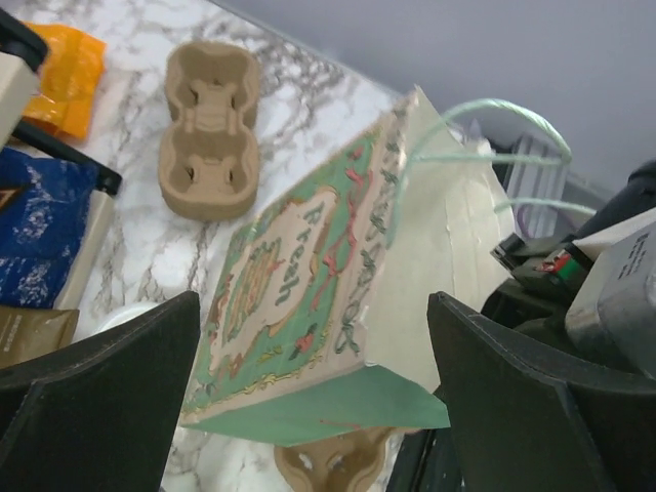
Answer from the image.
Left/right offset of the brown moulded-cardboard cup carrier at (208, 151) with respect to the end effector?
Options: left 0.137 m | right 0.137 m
left 0.137 m
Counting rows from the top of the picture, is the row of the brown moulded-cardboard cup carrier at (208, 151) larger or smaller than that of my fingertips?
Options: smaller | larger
smaller
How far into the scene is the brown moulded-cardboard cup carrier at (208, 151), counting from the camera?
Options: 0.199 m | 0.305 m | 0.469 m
0.469 m
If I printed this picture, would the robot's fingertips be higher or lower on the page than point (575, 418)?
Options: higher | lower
higher
